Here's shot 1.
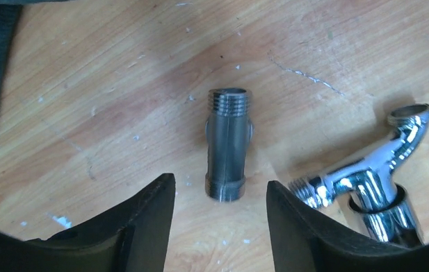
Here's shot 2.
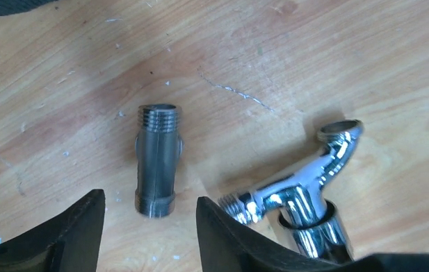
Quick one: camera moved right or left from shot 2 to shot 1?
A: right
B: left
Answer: B
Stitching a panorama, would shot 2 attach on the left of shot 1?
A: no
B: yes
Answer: A
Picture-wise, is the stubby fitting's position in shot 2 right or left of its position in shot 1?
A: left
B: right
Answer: A
